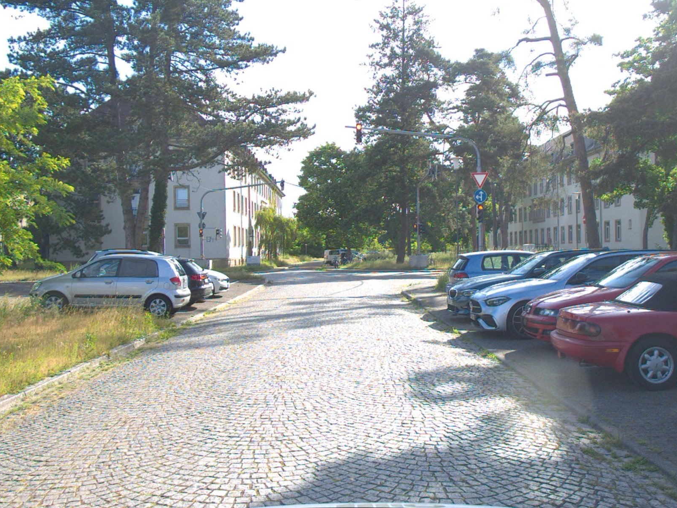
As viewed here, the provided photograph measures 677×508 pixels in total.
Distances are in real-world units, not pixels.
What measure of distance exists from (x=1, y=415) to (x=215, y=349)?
13.7 ft

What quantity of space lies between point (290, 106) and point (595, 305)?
3246 cm

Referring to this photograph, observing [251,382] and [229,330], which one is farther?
[229,330]

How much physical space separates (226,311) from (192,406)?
12.6 metres

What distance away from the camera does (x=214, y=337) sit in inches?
514

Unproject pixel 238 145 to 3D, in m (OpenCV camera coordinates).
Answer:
(-5.25, -5.40, 35.91)

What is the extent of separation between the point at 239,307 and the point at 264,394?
1342 cm

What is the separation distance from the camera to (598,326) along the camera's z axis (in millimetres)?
7703

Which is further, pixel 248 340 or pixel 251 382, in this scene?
pixel 248 340

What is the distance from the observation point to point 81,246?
2583 inches

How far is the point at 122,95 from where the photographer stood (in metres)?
32.9

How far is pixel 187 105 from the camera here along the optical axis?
40018mm

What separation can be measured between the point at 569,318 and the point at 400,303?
1237cm

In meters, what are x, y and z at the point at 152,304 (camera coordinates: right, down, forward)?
(-4.51, 1.17, 16.66)

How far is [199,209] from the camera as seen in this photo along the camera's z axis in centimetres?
6561

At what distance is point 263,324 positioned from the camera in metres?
15.0

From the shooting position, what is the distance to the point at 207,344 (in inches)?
469

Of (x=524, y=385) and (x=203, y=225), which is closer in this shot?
(x=524, y=385)

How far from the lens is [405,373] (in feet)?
28.4

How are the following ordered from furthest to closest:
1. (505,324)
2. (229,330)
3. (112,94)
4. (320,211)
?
(320,211) → (112,94) → (229,330) → (505,324)

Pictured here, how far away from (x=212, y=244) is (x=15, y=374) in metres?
57.7

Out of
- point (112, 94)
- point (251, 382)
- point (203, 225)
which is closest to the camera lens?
point (251, 382)

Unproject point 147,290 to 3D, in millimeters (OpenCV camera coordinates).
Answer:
(-4623, 835, 16662)
